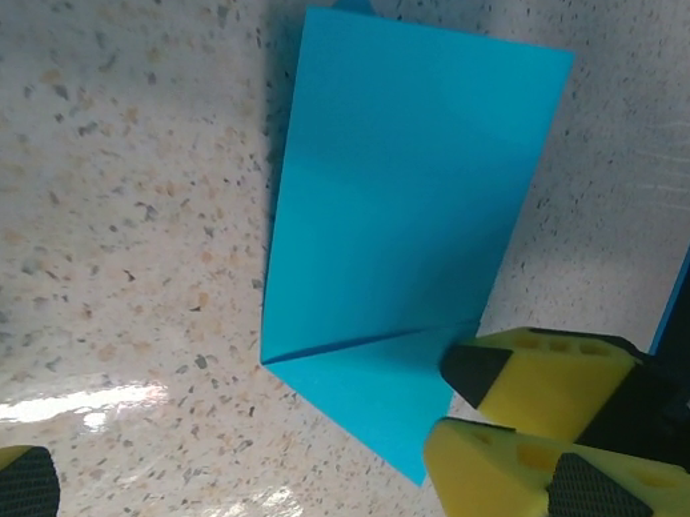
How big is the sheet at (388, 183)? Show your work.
True span ≈ 12.2 cm
Edge pixels: (313, 403), (442, 29)
Apparent span = √((442 - 313)² + (403 - 29)²) = 396 px
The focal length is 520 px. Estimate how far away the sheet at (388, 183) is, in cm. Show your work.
Depth = focal length · true span / apparent span = 520 · 12.2 / 396 = 16.0 cm
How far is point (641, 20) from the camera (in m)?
0.272
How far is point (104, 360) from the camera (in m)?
0.122
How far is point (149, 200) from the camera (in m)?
0.118
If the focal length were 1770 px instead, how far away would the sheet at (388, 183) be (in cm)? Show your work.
Depth = focal length · true span / apparent span = 1770 · 12.2 / 396 = 54.5 cm
